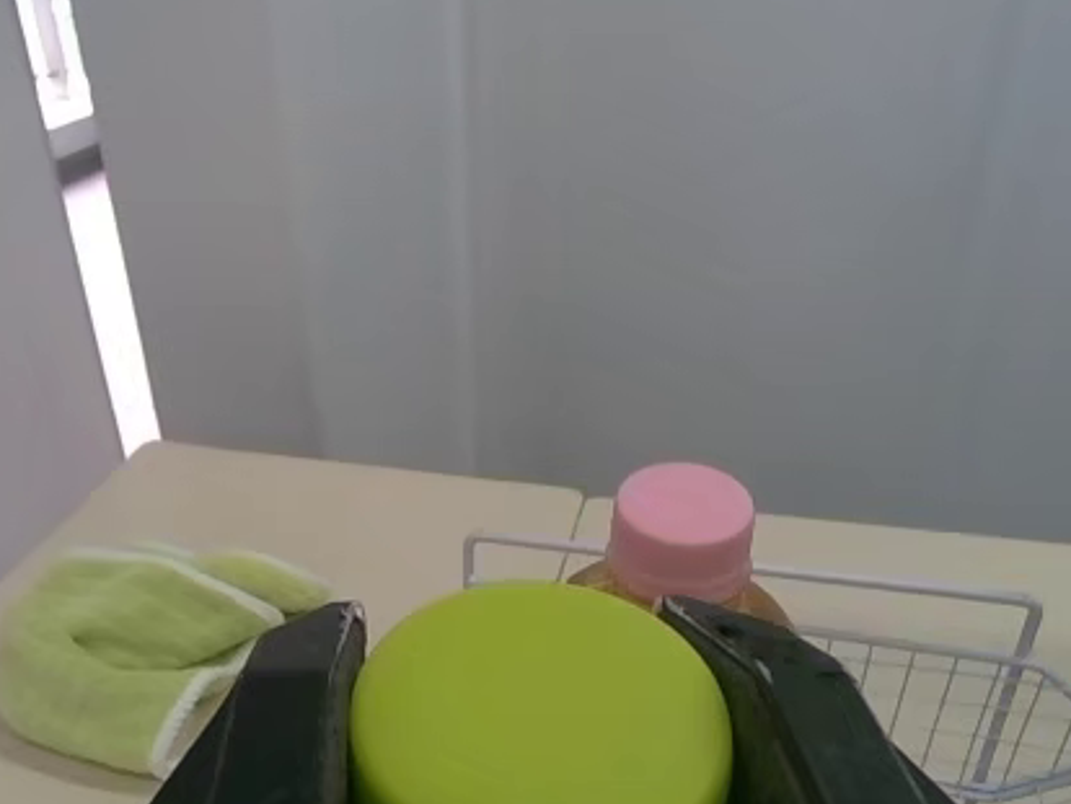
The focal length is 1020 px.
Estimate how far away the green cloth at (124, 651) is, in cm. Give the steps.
True size ~ 15.2 cm
Opposite edges: (42, 742), (216, 551)
Apparent size = sqrt((216 - 42)**2 + (742 - 551)**2) = 258 px
Depth = focal length * true size / apparent size = 1020 * 15.2 / 258 = 60.1 cm
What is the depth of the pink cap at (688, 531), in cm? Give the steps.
True size ~ 2.8 cm
Opposite edges: (611, 525), (750, 536)
Apparent size = sqrt((750 - 611)**2 + (536 - 525)**2) = 139 px
Depth = focal length * true size / apparent size = 1020 * 2.8 / 139 = 20.5 cm
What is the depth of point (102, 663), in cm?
55.8
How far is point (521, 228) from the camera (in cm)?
93.6
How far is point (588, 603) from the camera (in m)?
0.089
